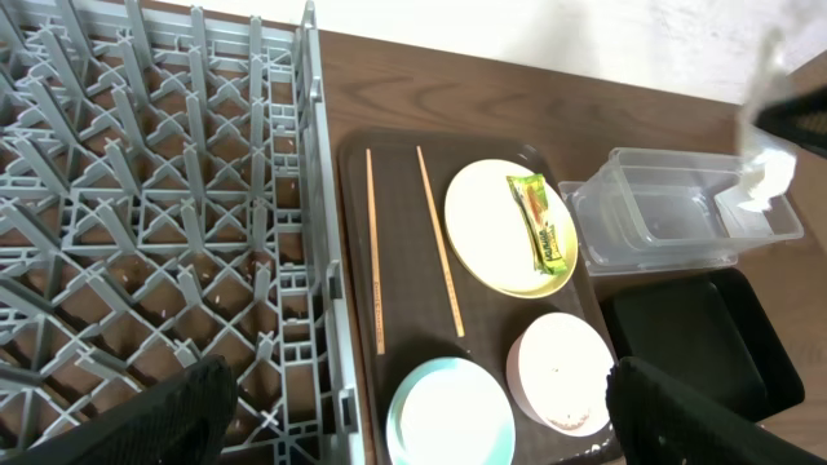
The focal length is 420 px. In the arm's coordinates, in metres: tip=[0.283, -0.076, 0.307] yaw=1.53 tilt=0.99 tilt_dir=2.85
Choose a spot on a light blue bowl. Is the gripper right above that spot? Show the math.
Light blue bowl: at (394, 439)
Spot straight below the gripper: (284, 431)
Error right in the image ≈ 0.094 m
Error up in the image ≈ -0.004 m
Image right, in the arm's axes = (cos(yaw), sin(yaw)) = (cos(1.53), sin(1.53)) = (0.041, 0.999)
Image up, in the arm's axes = (-sin(yaw), cos(yaw)) = (-0.999, 0.041)
Move = error right · image right + error up · image up = 0.094 · (0.041, 0.999) + (-0.004) · (-0.999, 0.041) = (0.008, 0.094) m
New position = tip + move = (0.283, -0.076) + (0.008, 0.094) = (0.291, 0.018) m
Length of the move = √(0.008² + 0.094²) = 0.094 m
Lined up (within 0.02 m)? 0.094 ≥ 0.02, so no
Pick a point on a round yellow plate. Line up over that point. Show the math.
Round yellow plate: at (483, 218)
Spot straight below the gripper: (284, 431)
Error right in the image ≈ 0.203 m
Error up in the image ≈ 0.245 m
Image right, in the arm's axes = (cos(yaw), sin(yaw)) = (cos(1.53), sin(1.53)) = (0.041, 0.999)
Image up, in the arm's axes = (-sin(yaw), cos(yaw)) = (-0.999, 0.041)
Move = error right · image right + error up · image up = 0.203 · (0.041, 0.999) + 0.245 · (-0.999, 0.041) = (-0.236, 0.213) m
New position = tip + move = (0.283, -0.076) + (-0.236, 0.213) = (0.047, 0.137) m
Length of the move = √((-0.236)² + 0.213²) = 0.318 m
Already lined up (within 0.02 m)? 0.318 ≥ 0.02, so no
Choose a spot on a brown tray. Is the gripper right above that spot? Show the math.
Brown tray: at (498, 315)
Spot straight below the gripper: (284, 431)
Error right in the image ≈ 0.216 m
Error up in the image ≈ 0.125 m
Image right, in the arm's axes = (cos(yaw), sin(yaw)) = (cos(1.53), sin(1.53)) = (0.041, 0.999)
Image up, in the arm's axes = (-sin(yaw), cos(yaw)) = (-0.999, 0.041)
Move = error right · image right + error up · image up = 0.216 · (0.041, 0.999) + 0.125 · (-0.999, 0.041) = (-0.116, 0.221) m
New position = tip + move = (0.283, -0.076) + (-0.116, 0.221) = (0.167, 0.145) m
Length of the move = √((-0.116)² + 0.221²) = 0.250 m
Lined up (within 0.02 m)? 0.250 ≥ 0.02, so no
